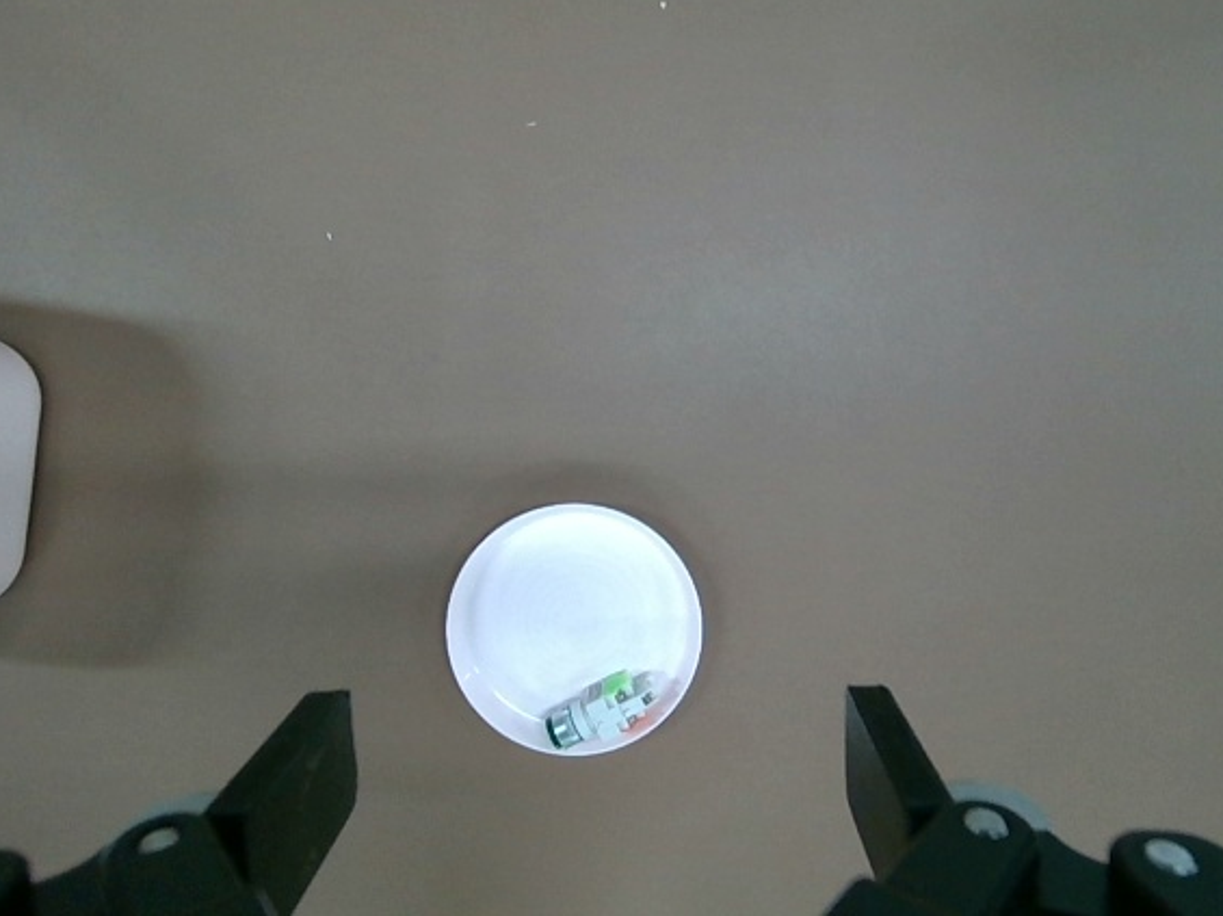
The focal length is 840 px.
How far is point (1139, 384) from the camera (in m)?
0.625
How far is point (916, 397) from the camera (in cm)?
62.1
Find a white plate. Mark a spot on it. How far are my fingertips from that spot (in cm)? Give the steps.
Where the fingertips would meet: pixel (599, 704), depth ~ 16.4 cm
White plate: pixel (574, 596), depth ~ 61.7 cm
Ahead = object depth - fingertip depth = 61.7 - 16.4 = 45.3 cm
Right of the fingertips ~ -4.8 cm
Down from the fingertips ~ 8.5 cm
Straight-line distance = sqrt(ahead**2 + right**2 + down**2) = sqrt(45.3**2 + (-4.8)**2 + 8.5**2) = 46.3 cm
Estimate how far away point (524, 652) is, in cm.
61.8
